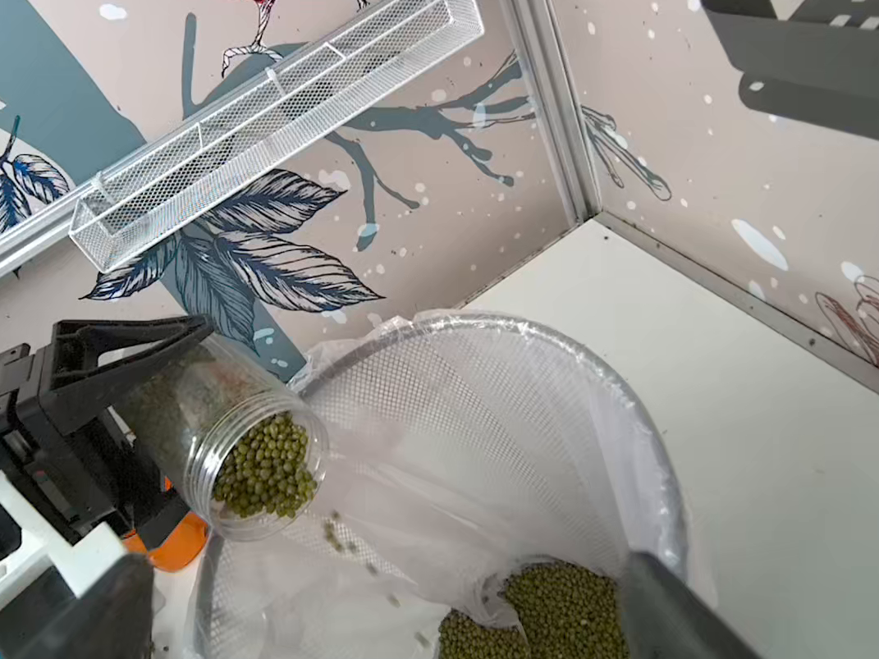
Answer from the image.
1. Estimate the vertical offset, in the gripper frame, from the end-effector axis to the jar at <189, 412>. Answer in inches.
Down 3.1 inches.
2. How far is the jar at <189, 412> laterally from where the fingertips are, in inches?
Left 3.5 inches.
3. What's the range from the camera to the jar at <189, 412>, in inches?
9.8 inches.
